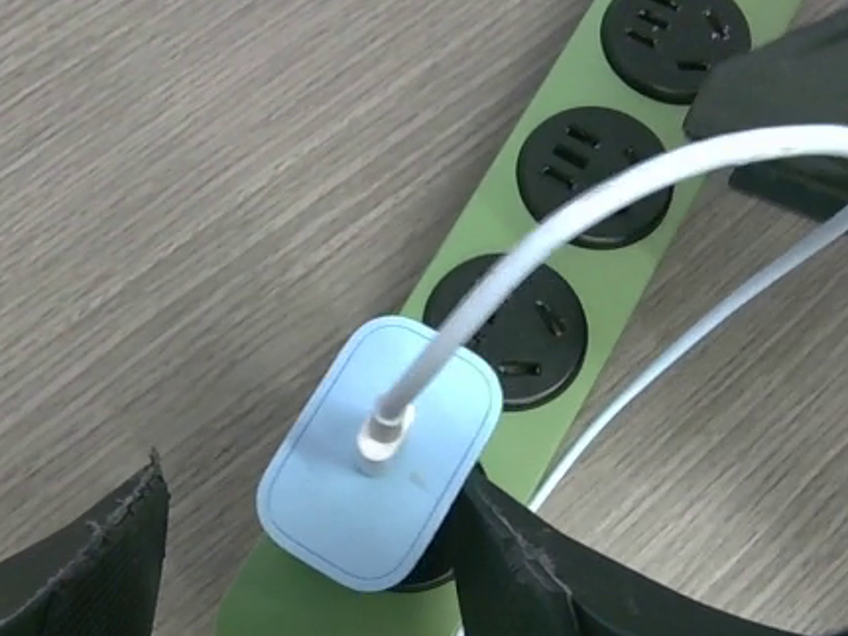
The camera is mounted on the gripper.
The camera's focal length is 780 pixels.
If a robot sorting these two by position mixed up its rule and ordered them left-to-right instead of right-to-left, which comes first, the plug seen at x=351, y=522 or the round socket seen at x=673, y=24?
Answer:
the plug
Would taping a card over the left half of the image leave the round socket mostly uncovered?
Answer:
yes
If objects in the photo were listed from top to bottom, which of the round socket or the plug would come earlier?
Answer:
the round socket
